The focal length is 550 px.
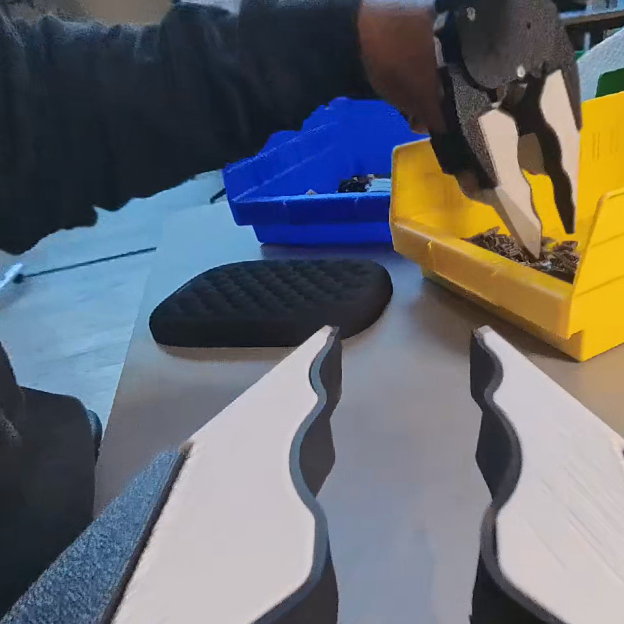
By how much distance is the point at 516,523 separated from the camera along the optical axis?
7.2 centimetres

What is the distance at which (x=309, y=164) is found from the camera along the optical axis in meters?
0.730

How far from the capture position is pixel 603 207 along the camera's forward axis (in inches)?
9.75

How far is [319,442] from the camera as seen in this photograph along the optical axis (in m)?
0.102

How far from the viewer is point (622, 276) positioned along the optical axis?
27.6cm

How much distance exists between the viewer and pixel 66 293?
2817 mm

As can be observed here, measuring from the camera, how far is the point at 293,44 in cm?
37.6

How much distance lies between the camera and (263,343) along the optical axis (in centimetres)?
40.6
